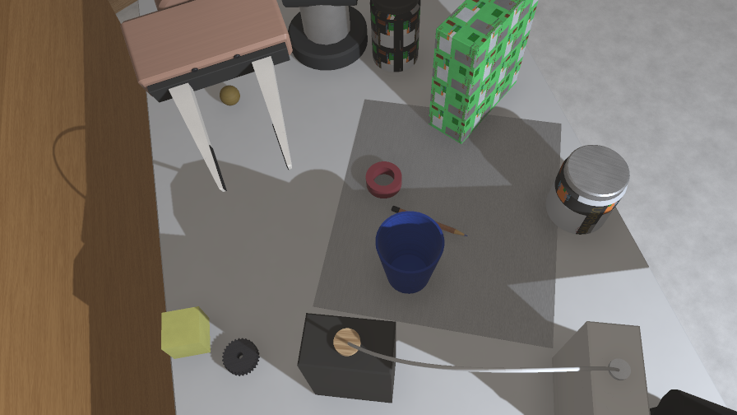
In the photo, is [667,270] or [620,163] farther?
[667,270]

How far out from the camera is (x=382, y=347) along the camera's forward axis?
1.886 ft

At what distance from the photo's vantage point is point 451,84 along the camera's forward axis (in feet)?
2.576

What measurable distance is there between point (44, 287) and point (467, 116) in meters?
0.643

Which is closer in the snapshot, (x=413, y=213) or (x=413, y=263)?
(x=413, y=213)

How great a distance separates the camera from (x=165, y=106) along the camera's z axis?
36.96 inches

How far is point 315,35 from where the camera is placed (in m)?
0.931

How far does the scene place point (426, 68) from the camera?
955 mm

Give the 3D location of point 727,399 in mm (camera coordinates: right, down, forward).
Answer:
(830, 444, 1310)

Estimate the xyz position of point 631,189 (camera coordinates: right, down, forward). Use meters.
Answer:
(0.738, -0.050, 1.590)

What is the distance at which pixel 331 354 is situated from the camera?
1.881 ft

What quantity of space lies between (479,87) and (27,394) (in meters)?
0.699

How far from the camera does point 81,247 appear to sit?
0.940 meters

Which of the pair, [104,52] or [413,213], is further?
[104,52]

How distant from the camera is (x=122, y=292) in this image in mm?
1065

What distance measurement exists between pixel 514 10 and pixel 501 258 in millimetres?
329

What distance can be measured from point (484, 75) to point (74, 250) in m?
0.693

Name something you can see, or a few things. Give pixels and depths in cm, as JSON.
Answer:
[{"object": "jar", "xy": [587, 188], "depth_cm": 70.7}, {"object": "cup", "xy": [409, 249], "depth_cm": 77.5}, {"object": "box", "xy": [476, 62], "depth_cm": 72.3}, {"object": "block", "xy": [185, 333], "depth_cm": 70.0}]
